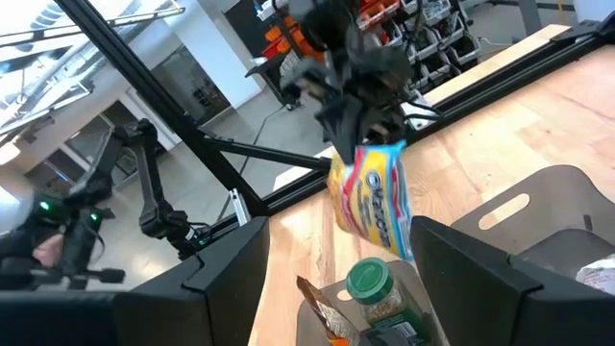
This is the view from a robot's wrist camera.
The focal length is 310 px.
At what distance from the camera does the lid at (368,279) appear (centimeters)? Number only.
28.6
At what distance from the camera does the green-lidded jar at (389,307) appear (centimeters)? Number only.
28.1
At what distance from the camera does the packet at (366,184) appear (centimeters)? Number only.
33.0
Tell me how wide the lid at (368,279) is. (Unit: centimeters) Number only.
4.2
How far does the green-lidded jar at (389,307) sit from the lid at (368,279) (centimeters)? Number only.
3.0
